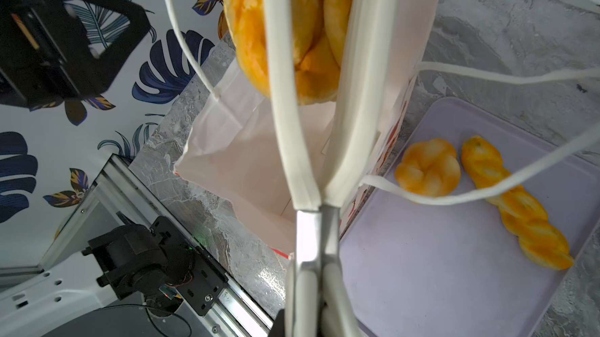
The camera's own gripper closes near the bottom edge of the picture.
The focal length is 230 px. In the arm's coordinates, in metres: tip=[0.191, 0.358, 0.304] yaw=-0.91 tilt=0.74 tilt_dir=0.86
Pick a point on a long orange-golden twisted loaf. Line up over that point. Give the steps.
Long orange-golden twisted loaf: at (525, 218)
Where the gripper would land: (327, 325)
Error right in the image ≈ 0.246 m
Error up in the image ≈ 0.077 m
Image right, in the arm's axes = (cos(yaw), sin(yaw)) = (cos(-0.91), sin(-0.91)) = (0.614, -0.790)
Image up, in the arm's axes = (-sin(yaw), cos(yaw)) = (0.790, 0.614)
Move = error right × image right + error up × image up = 0.246 × (0.614, -0.790) + 0.077 × (0.790, 0.614) = (0.212, -0.147) m
New position = tip + move = (0.191, 0.358) + (0.212, -0.147) = (0.403, 0.211) m
Distance to move = √(0.212² + (-0.147)²) = 0.258 m
Lined up already (within 0.02 m)? 0.258 ≥ 0.02, so no
